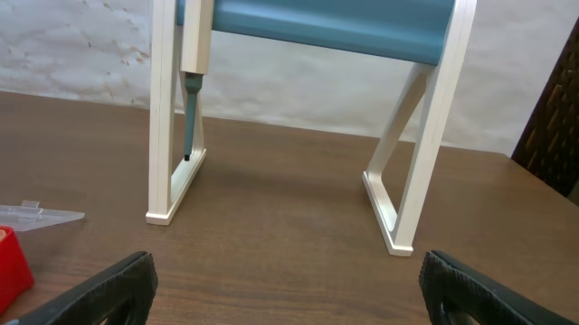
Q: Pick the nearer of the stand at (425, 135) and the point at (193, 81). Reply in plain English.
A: Of the stand at (425, 135) and the point at (193, 81), the camera is closer to the point at (193, 81).
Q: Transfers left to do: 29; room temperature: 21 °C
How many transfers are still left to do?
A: There are 29 transfers left to do.
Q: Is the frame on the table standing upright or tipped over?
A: Standing upright
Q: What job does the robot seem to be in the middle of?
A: Possibly handling lab tools at a rack
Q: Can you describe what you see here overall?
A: A white frame with a teal-blue top bar stands on a brown wooden surface, with a cream and teal tool hanging at its left side. A red object and a clear, pointed piece are at the left edge, and a pale wall and a dark woven-looking object are behind. Two dark gripper fingers show at the bottom corners.
